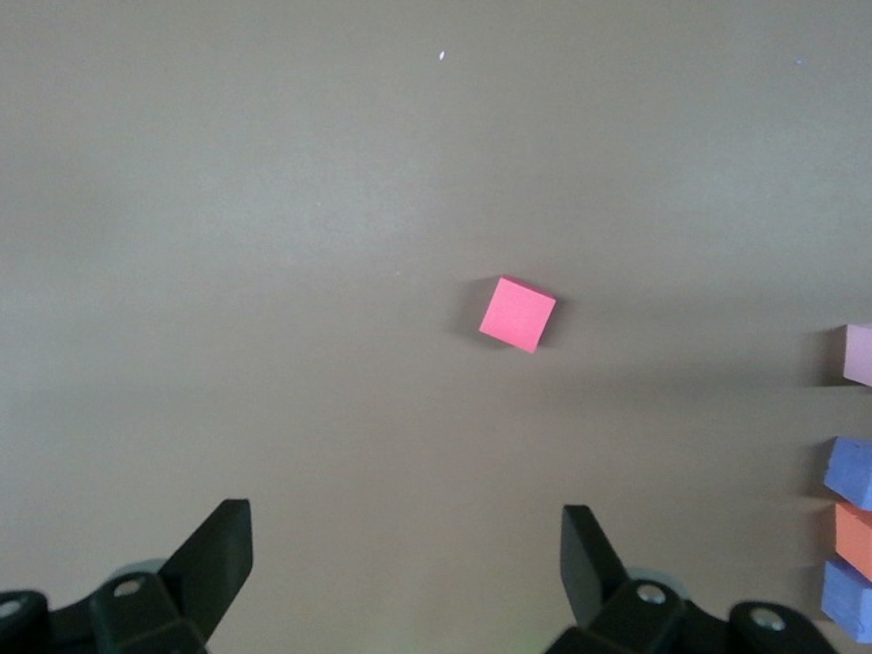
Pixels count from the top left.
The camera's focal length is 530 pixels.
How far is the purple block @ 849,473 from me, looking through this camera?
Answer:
56.6 cm
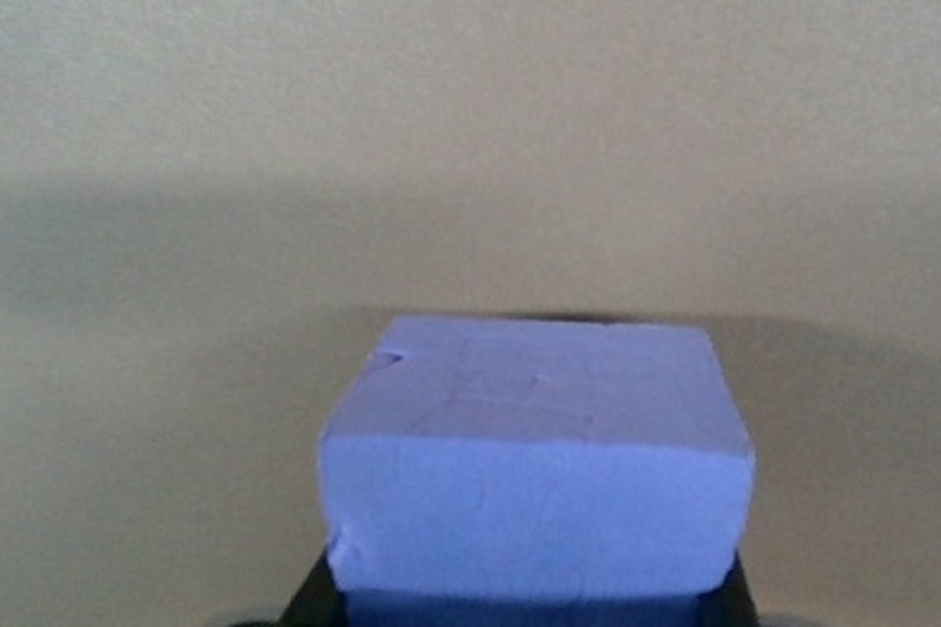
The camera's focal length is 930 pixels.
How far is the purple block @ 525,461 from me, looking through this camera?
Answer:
12.2 cm
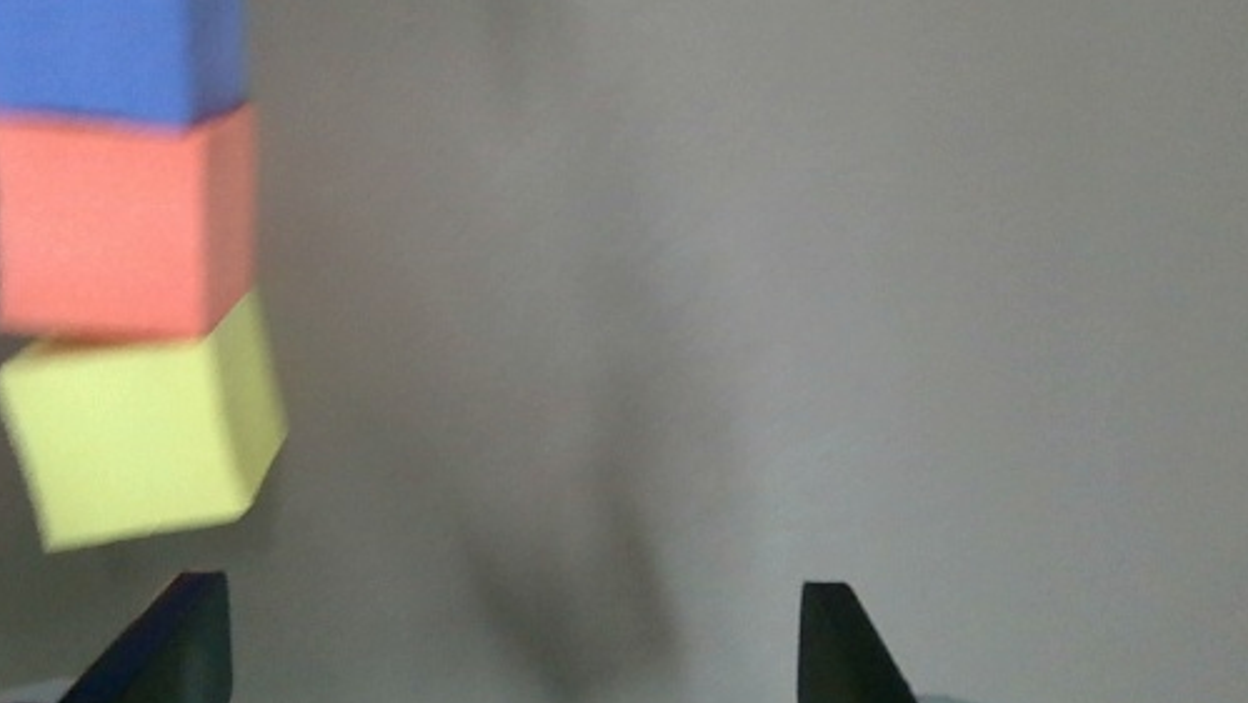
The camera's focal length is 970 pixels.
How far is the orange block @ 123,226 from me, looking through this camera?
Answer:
27.9 cm
